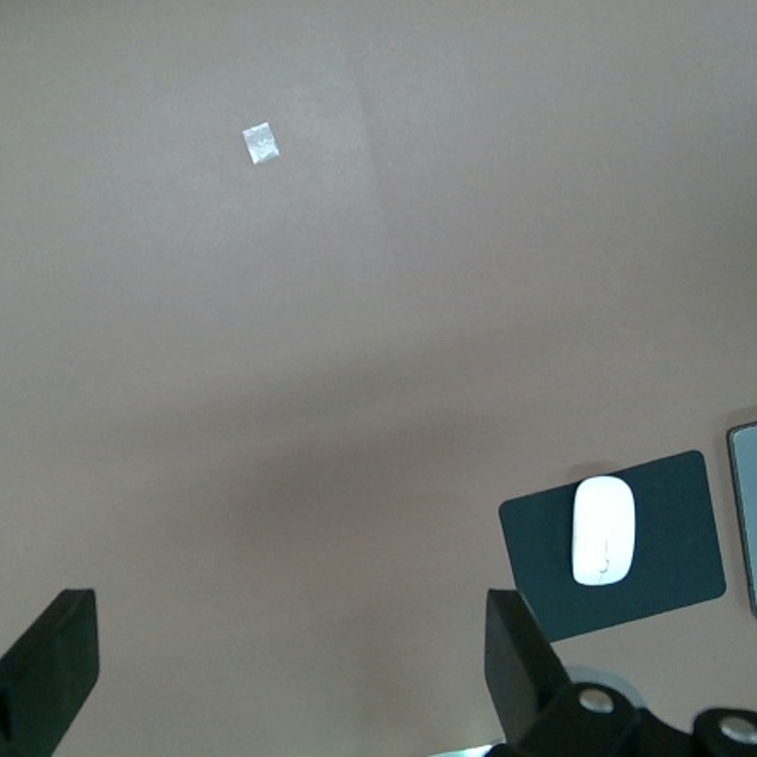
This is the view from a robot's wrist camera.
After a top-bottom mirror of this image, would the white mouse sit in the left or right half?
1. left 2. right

2.

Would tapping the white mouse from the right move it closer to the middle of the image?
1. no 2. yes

2.

